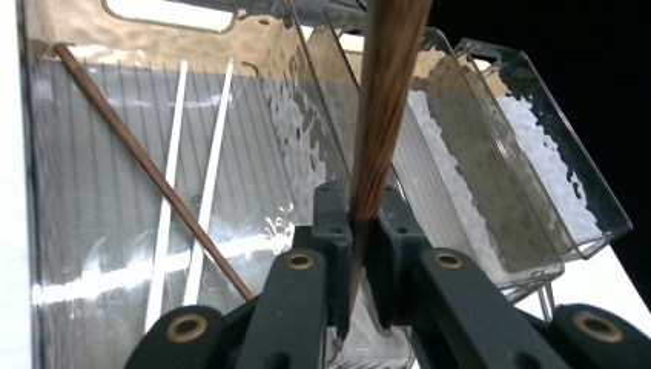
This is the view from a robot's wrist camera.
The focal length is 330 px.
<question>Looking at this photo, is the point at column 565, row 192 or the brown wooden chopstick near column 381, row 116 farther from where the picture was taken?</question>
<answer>point at column 565, row 192</answer>
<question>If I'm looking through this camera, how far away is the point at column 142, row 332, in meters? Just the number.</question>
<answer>0.182</answer>
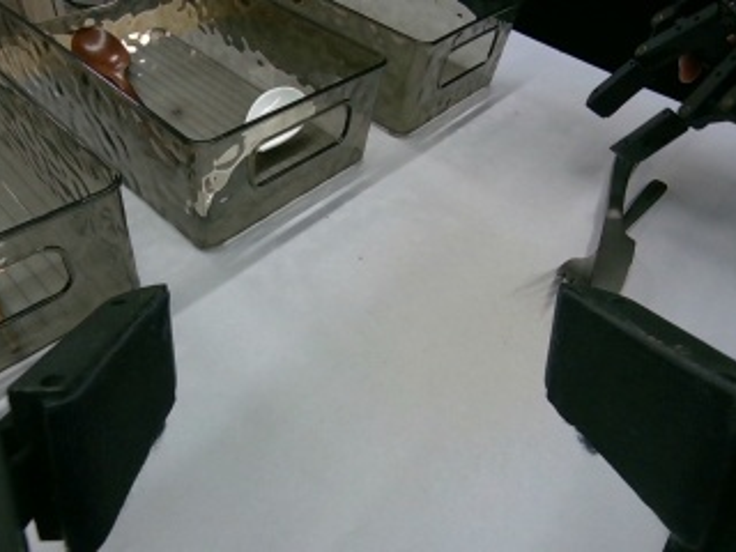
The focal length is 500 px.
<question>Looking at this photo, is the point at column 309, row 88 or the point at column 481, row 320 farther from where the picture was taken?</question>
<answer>point at column 309, row 88</answer>
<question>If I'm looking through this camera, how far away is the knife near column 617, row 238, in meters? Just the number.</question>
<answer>0.355</answer>
